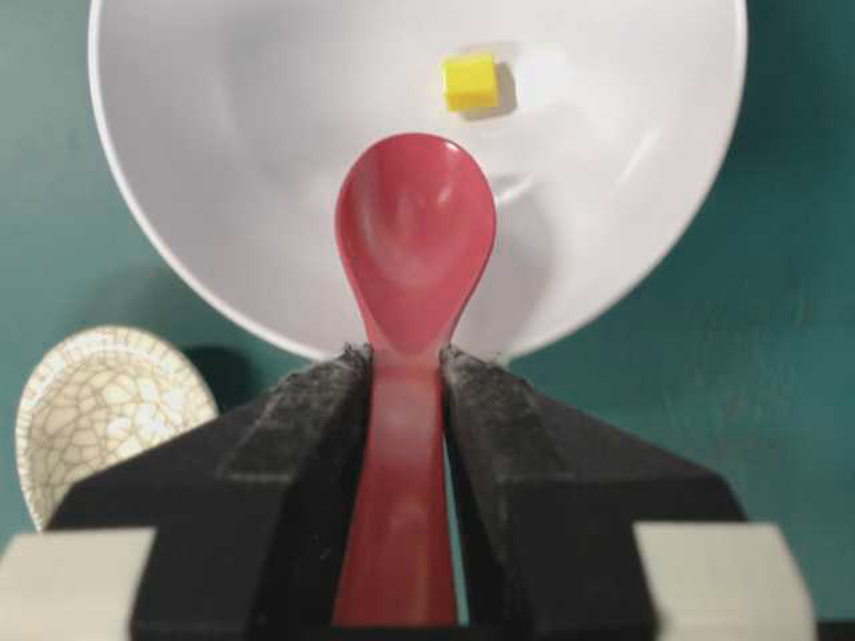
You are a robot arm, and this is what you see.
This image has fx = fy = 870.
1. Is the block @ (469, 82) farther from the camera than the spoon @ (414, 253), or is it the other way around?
The block.
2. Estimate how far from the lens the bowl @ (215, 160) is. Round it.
Approximately 23 cm.
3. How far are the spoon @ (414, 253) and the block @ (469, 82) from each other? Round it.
Approximately 7 cm.
